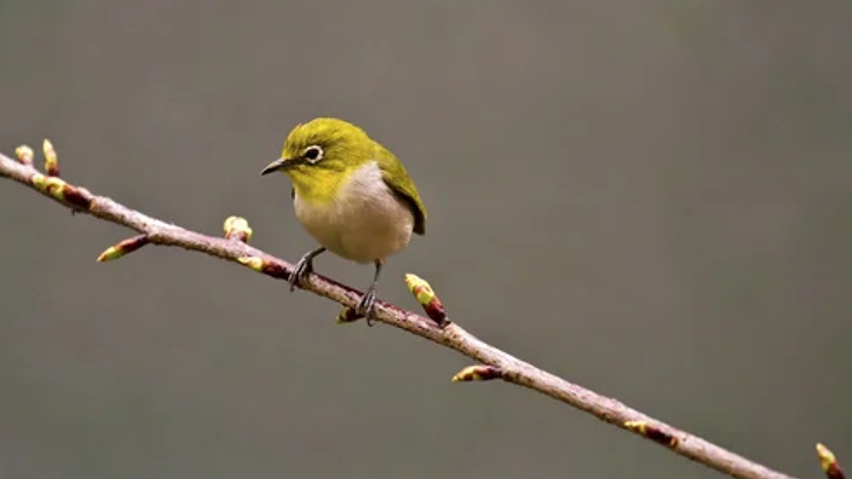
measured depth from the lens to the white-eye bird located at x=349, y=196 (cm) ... 47.9
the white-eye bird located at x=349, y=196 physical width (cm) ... 4.0
